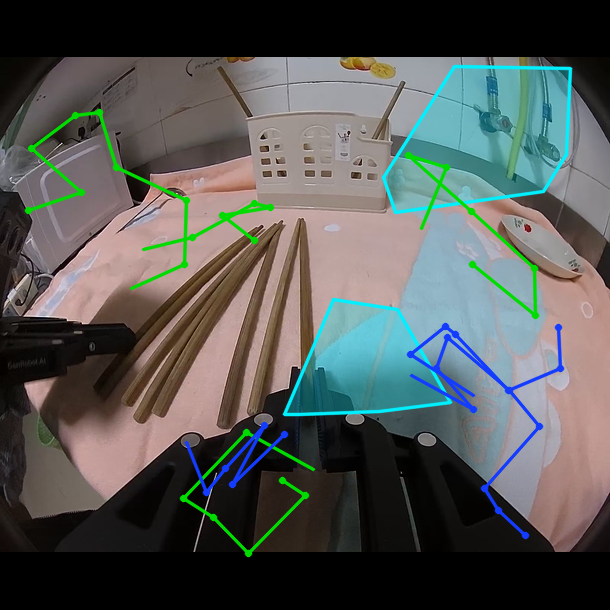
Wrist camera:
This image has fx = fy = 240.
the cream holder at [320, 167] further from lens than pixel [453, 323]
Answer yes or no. Yes
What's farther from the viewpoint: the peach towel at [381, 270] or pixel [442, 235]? Pixel [442, 235]
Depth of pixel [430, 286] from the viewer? 7.2 in
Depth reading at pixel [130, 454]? 3.5 in
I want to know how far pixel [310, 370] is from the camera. 5.1 in
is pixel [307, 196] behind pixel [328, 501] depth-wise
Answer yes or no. Yes
